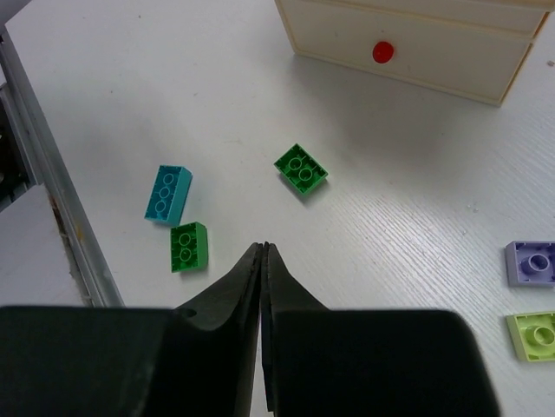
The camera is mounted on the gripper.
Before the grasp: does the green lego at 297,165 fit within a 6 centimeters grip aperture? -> Yes
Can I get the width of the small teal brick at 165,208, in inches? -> Somewhere near 1.5 inches.
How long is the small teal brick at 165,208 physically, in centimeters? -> It's 6.6 centimeters long.
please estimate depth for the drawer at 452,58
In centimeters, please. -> 28.9 centimeters or so.
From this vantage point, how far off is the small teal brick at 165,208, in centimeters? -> Estimated at 36.8 centimeters.
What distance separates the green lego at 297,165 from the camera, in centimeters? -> Somewhere near 34.3 centimeters.
